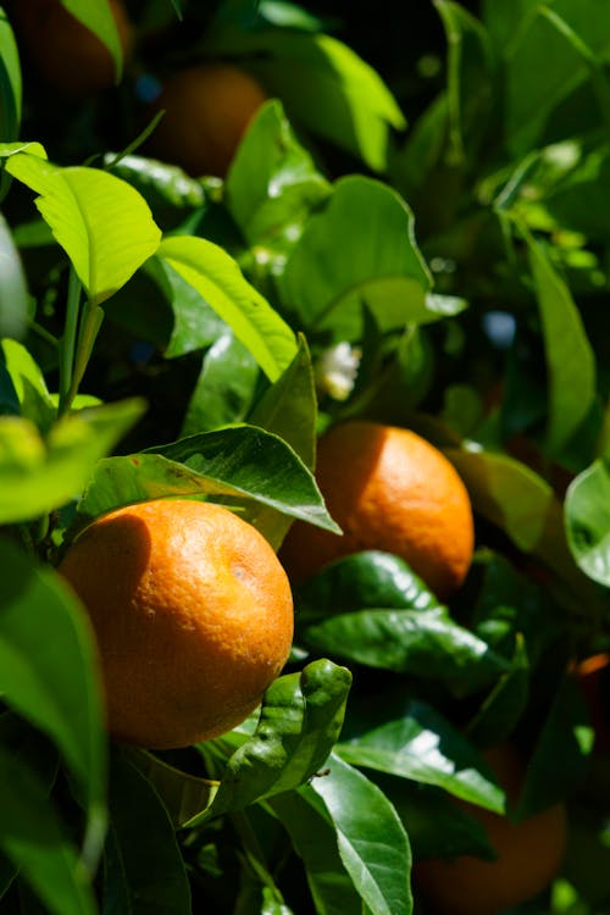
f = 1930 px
### Can the hand, opened 2 centimetres, get around the sunlit leaf seen at x=321, y=87?
Nope

### Would you mind estimating how wide the orange seen at x=181, y=619 is? No need to be exact.
7 centimetres

### What distance is there between the orange seen at x=181, y=619 and the glossy leaf seen at x=206, y=481? No need to be exact.
4 centimetres

### Nearer to camera: the sunlit leaf seen at x=321, y=87, or the leaf stem seen at x=68, y=342?
The leaf stem

